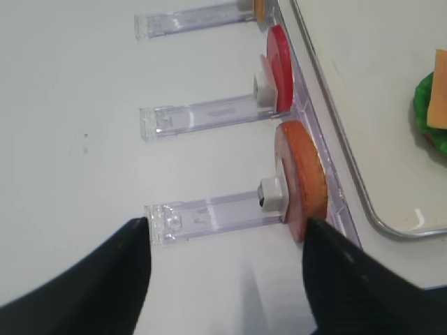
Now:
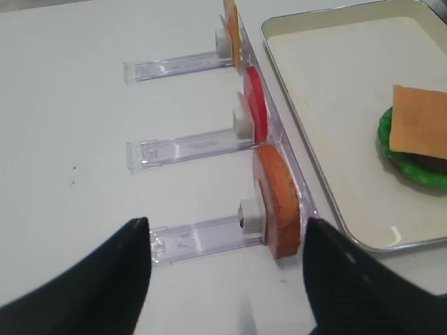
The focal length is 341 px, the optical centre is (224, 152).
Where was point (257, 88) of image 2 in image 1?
[283, 53]
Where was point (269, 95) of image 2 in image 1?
[295, 58]
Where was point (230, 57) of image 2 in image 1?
[252, 10]
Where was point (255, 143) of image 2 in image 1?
[277, 112]
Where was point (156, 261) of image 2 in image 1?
[173, 237]
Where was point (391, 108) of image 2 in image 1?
[431, 76]
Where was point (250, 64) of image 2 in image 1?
[273, 19]
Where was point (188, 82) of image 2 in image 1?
[204, 39]
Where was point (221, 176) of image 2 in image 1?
[239, 147]
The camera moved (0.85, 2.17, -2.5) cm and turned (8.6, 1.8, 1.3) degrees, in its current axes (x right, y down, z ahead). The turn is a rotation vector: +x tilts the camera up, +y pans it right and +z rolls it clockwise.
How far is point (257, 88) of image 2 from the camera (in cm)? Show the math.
Match in image 1: (283, 53)
Lens distortion: small
With the camera's turn undone = (283, 53) rotated by (-8.6, -1.8, -1.3) degrees = (269, 106)
Disparity in y = 106 - 88 = 18 px
Pixels from centre = 106 - 152 = -46 px
Depth = (focal length · move down - pixels from centre · move ahead) / disparity = (341 · 2.17 - (-46) · (-2.5)) / 18 = (739.97 - 115) / 18 = 624.97 / 18 = 34.7 cm
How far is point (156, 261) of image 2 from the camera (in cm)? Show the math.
Match in image 1: (173, 237)
Lens distortion: small
With the camera's turn undone = (173, 237) rotated by (-8.6, -1.8, -1.3) degrees = (162, 296)
Disparity in y = 296 - 261 = 35 px
Pixels from centre = 296 - 152 = 144 px
Depth = (focal length · move down - pixels from centre · move ahead) / disparity = (341 · 2.17 - 144 · (-2.5)) / 35 = (739.97 - (-360)) / 35 = 1099.97 / 35 = 31.4 cm
